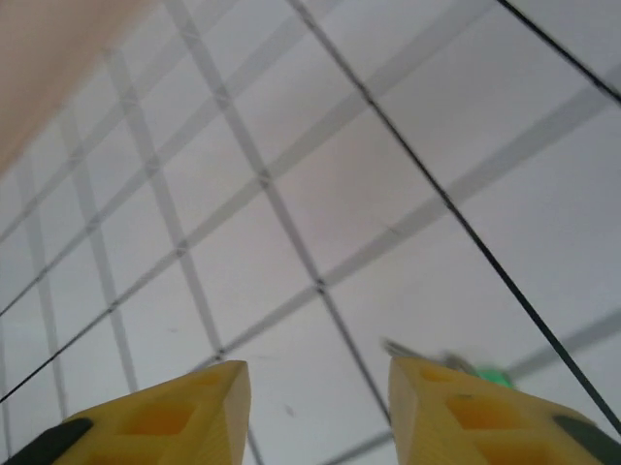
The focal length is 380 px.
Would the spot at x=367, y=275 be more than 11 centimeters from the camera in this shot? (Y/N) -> Y
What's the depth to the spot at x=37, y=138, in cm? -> 50.7 centimeters
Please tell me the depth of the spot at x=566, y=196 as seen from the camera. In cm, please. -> 20.5 centimeters
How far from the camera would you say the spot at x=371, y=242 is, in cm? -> 25.3 centimeters
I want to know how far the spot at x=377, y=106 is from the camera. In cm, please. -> 27.0 centimeters
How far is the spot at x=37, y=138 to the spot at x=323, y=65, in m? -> 0.429 meters
